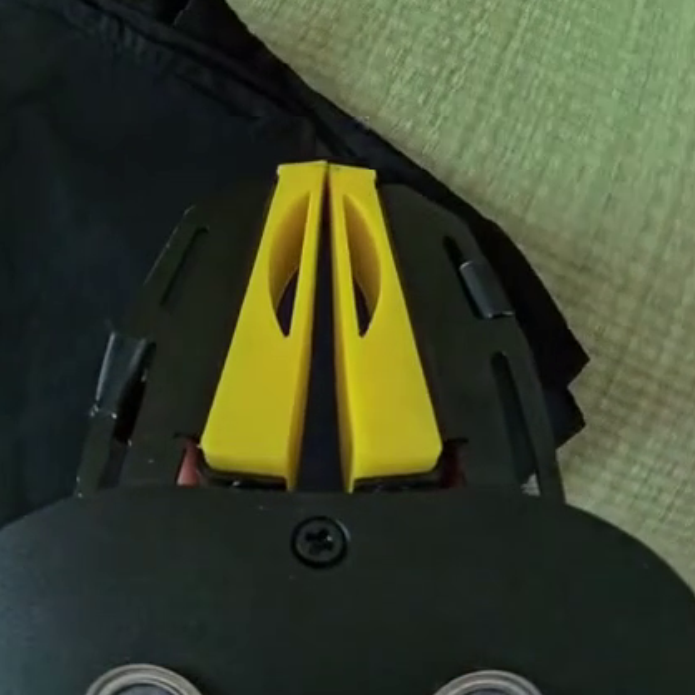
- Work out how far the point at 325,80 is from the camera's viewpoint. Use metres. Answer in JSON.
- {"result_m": 0.196}
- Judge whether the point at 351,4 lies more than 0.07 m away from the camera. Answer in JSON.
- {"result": true}
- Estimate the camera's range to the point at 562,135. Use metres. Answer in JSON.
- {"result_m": 0.192}
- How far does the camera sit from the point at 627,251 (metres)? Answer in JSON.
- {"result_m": 0.201}
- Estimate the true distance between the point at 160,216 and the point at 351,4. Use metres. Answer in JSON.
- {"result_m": 0.146}
